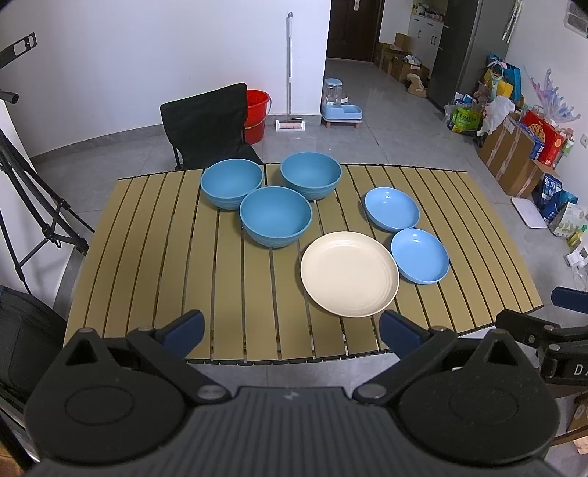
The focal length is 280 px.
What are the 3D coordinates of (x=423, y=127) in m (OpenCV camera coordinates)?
(1.137, -1.025, 2.021)

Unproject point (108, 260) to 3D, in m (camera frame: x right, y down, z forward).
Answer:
(-0.418, 0.034, 0.535)

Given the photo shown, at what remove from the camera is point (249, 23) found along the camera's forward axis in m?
1.21

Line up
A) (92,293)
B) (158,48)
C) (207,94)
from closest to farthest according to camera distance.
(92,293)
(207,94)
(158,48)

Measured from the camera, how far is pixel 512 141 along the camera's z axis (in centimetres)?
137.7

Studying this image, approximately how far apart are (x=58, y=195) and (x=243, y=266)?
180.3cm

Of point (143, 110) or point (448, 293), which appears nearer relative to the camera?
point (448, 293)

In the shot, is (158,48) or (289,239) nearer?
(289,239)

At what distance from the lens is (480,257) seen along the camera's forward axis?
575 mm

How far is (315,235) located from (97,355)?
545 millimetres

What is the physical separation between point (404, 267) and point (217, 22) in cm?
164.1

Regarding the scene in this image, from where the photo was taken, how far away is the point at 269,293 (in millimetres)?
508

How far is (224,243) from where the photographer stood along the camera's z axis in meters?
0.57

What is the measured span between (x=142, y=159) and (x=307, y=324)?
1.68 meters

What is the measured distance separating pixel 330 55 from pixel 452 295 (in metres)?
3.84

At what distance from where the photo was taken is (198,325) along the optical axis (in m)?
0.12

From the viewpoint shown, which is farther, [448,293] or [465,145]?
[465,145]

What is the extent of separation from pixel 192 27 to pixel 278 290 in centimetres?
163.8

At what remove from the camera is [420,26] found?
96.31 inches

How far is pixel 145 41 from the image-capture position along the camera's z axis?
1185 millimetres

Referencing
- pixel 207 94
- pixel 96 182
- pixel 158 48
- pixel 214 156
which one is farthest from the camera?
pixel 96 182

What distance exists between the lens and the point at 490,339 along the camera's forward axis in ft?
0.24

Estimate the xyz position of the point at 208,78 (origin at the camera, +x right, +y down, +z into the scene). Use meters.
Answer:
(-0.531, -1.081, 1.486)
